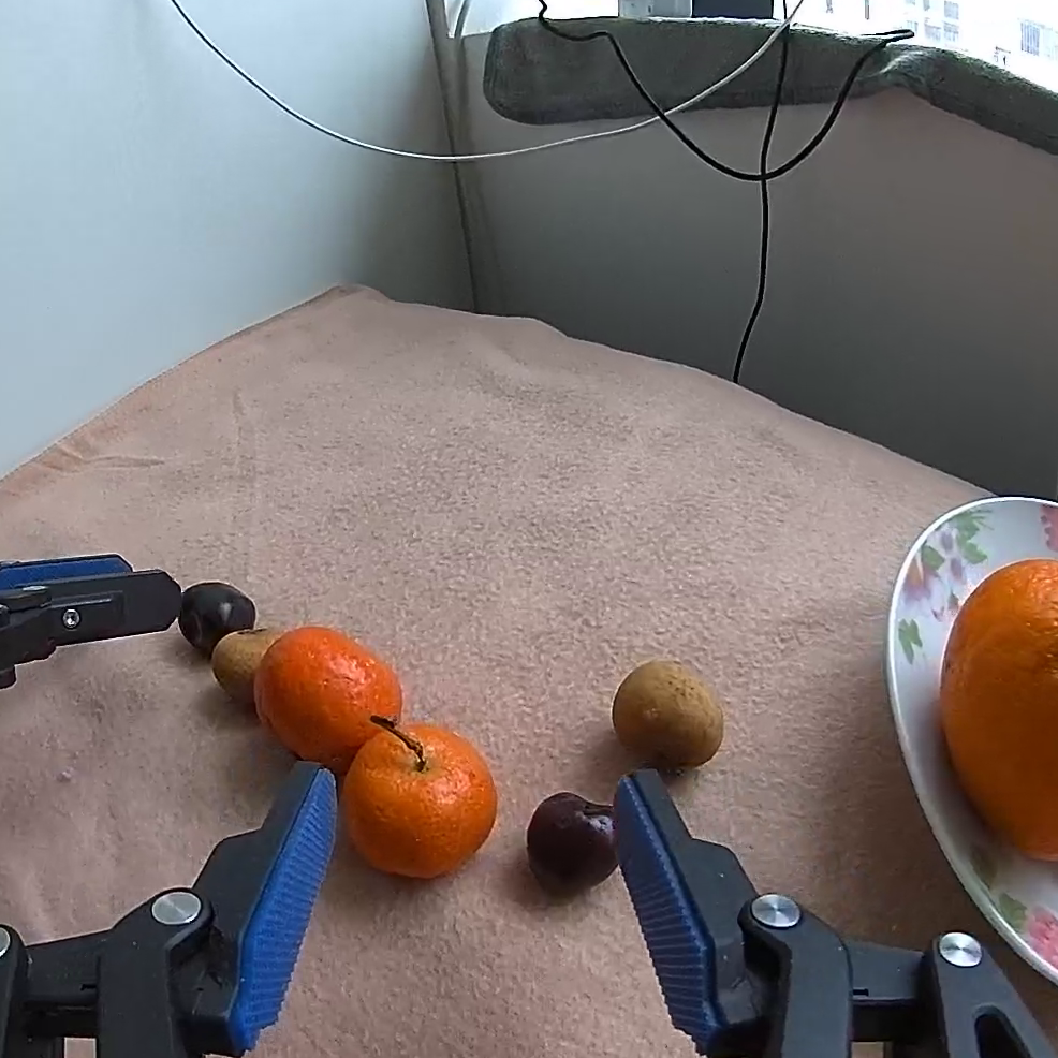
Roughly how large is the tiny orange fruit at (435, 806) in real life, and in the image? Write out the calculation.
True span: about 3.6 cm
Opposite edges: (344, 777), (493, 826)
Span in the image = sqrt((493 - 344)^2 + (826 - 777)^2) = 157 px
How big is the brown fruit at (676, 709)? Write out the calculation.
True span: about 2.5 cm
Opposite edges: (633, 753), (704, 682)
Span in the image = sqrt((704 - 633)^2 + (753 - 682)^2) = 100 px
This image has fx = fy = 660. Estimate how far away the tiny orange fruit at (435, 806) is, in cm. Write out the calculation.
Depth = focal length * true span / span in the image = 660 * 3.6 / 157 = 15.1 cm
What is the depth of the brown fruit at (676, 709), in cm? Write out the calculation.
Depth = focal length * true span / span in the image = 660 * 2.5 / 100 = 16.5 cm
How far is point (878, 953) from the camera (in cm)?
6.7
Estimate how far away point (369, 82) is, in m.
0.367
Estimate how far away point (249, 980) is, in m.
0.067
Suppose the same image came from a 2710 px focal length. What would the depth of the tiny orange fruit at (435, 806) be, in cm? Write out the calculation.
Depth = focal length * true span / span in the image = 2710 * 3.6 / 157 = 62.1 cm
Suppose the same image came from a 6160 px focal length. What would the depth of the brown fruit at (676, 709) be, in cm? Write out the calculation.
Depth = focal length * true span / span in the image = 6160 * 2.5 / 100 = 154.0 cm
